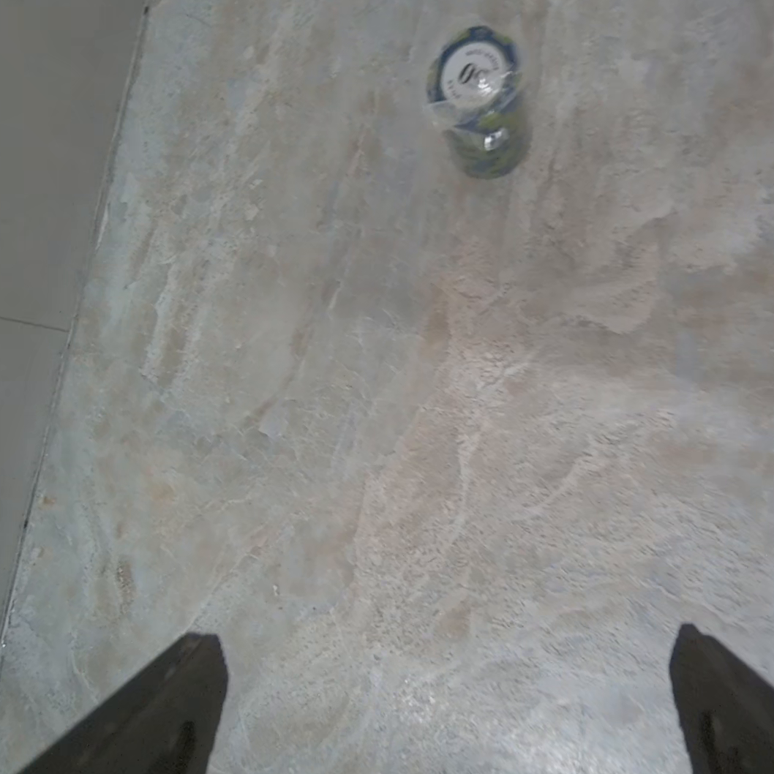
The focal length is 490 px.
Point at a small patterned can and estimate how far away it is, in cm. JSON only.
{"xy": [476, 75], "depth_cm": 19.4}
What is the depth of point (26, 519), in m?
0.291
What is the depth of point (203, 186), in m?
0.276
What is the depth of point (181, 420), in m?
0.267
